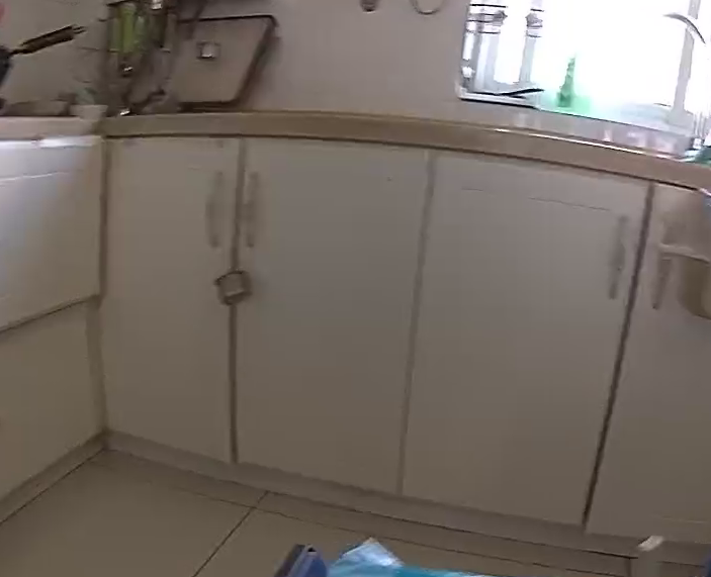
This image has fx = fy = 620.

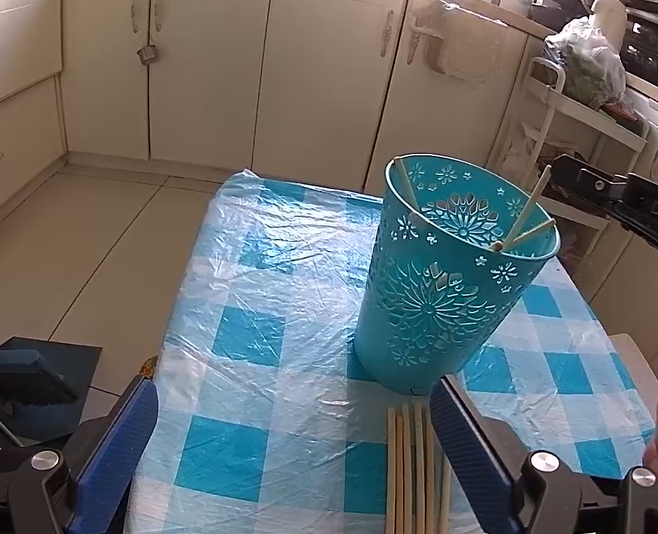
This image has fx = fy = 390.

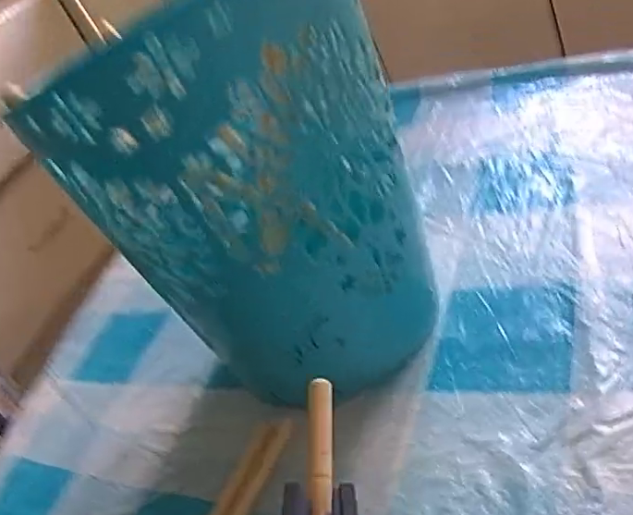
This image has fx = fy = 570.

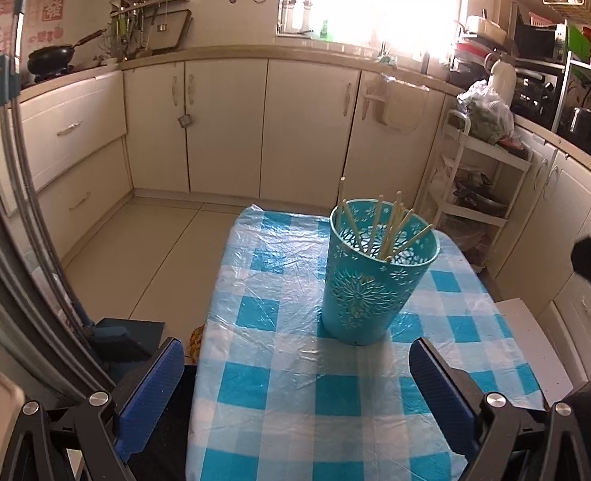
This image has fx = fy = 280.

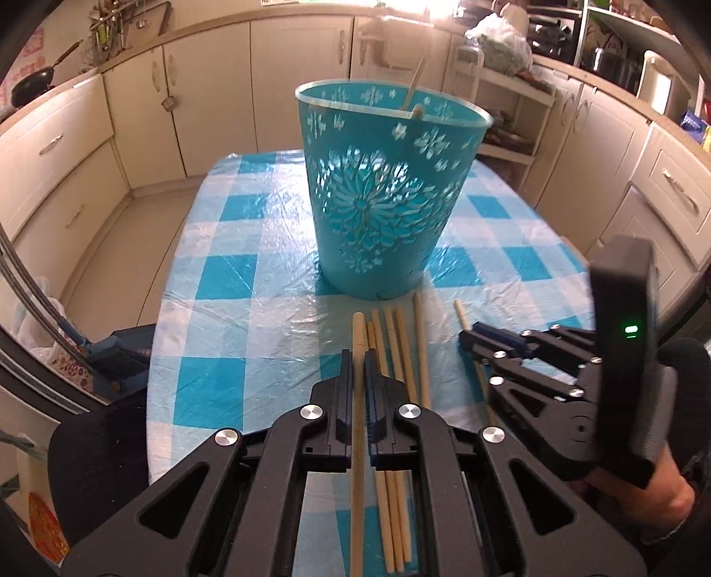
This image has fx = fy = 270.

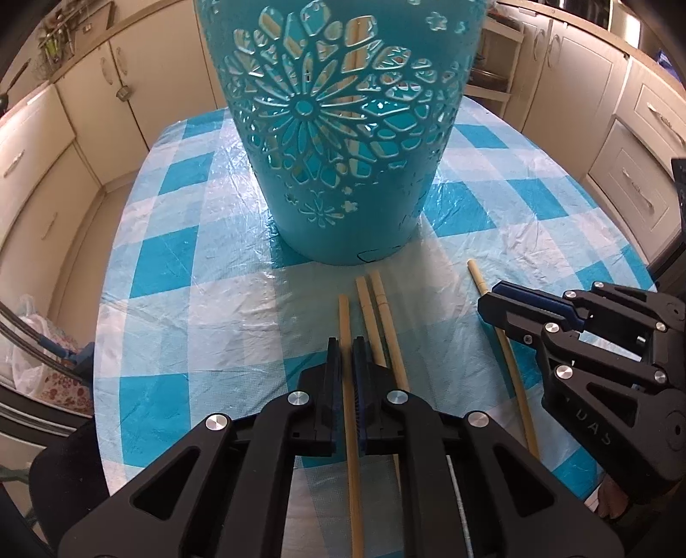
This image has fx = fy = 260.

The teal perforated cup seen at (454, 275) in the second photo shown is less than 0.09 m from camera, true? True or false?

false

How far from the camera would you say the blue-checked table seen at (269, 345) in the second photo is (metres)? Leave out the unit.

0.32

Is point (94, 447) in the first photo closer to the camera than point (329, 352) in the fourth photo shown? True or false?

false

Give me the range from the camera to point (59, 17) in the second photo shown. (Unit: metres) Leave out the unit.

0.85

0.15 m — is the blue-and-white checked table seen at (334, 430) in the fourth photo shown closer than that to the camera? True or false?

false

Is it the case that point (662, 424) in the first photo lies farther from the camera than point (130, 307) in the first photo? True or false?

false

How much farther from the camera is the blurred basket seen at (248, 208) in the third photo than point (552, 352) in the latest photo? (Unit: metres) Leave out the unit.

0.09

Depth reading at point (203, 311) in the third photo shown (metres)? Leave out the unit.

0.19

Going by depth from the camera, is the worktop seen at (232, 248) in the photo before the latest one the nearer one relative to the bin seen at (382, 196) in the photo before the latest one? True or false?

false

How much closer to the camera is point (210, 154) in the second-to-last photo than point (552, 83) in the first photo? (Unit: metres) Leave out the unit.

0.53

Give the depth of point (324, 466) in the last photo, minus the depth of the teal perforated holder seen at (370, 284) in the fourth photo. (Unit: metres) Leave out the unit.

-0.18

